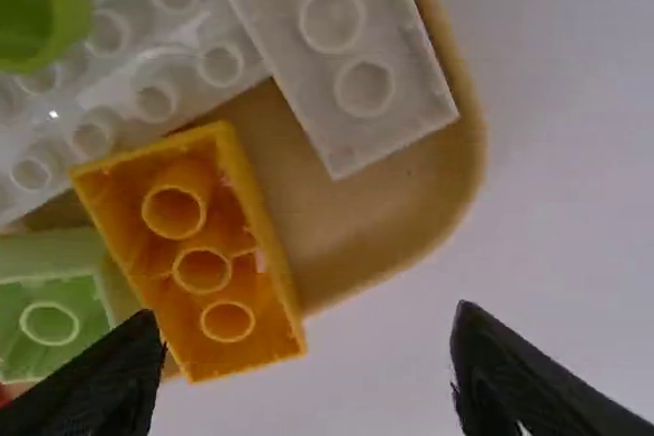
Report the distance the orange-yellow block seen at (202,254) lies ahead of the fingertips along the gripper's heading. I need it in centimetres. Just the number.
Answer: 1.4
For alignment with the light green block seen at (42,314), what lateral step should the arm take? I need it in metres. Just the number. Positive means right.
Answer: -0.063
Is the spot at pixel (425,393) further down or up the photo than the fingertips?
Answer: down
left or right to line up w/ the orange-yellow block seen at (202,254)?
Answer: left
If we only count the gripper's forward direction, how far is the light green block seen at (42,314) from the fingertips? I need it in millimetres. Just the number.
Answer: 8
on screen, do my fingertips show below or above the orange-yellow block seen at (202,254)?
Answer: below
